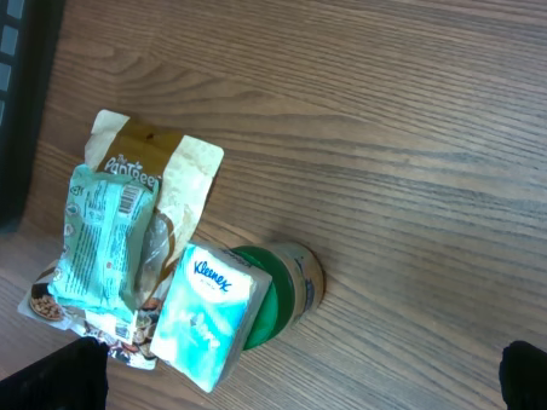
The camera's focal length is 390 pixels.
Q1. The teal-and-white Kleenex tissue pack at (218, 288) — how long is it?
(A) 77 mm
(B) 42 mm
A1. A

Q2. Measure the width of the teal-and-white Kleenex tissue pack at (218, 288) from the image.
(A) 33 mm
(B) 54 mm
(C) 20 mm
(D) 12 mm
A2. B

Q3. Range to the smooth green plastic lid at (275, 312)?
(A) 241 mm
(B) 124 mm
A3. A

Q4. Judging from the image, how far is the teal-and-white Kleenex tissue pack at (218, 288) from the small green-lidded jar at (286, 259)?
(A) 62 mm
(B) 342 mm
(C) 194 mm
(D) 110 mm
A4. A

